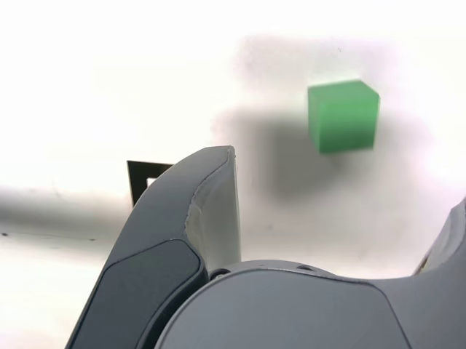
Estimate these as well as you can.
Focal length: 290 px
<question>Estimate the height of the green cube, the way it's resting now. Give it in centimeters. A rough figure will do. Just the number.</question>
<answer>4</answer>
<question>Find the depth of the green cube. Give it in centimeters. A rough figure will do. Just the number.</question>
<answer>19</answer>
